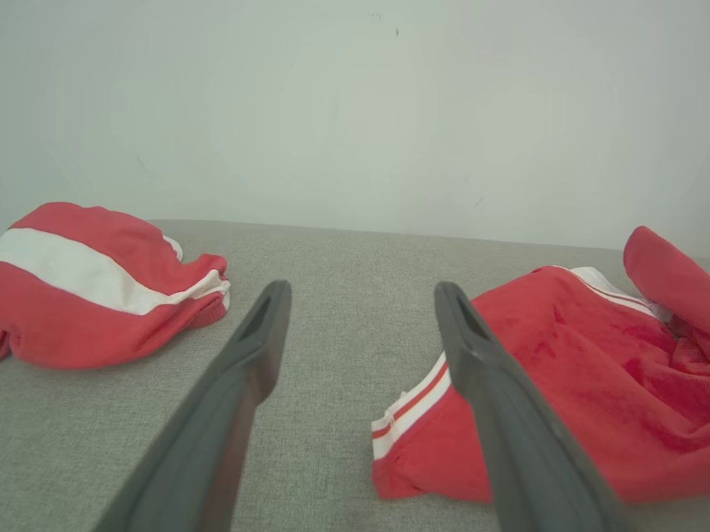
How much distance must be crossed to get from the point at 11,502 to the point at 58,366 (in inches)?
2.94

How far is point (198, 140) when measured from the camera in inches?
23.27

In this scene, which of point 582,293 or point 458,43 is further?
point 458,43

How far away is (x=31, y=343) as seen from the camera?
0.677ft

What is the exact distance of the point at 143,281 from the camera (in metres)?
0.27

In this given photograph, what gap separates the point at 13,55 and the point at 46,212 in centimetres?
46.4

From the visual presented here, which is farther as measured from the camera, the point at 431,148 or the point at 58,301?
the point at 431,148

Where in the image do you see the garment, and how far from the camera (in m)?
(614, 384), 0.206 m

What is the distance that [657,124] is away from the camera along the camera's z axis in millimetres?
606

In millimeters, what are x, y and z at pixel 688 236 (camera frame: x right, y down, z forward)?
(667, -60, 698)

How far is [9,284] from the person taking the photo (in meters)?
0.22

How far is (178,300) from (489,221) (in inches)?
22.71

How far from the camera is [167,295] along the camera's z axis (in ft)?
0.87

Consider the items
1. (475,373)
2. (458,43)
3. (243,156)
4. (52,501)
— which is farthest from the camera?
(243,156)

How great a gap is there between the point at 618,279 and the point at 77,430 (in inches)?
20.01

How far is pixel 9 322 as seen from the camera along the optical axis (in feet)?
0.68

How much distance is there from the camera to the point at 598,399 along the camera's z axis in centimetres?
20.4

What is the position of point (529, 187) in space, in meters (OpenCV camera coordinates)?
(0.315, -0.141, 0.646)
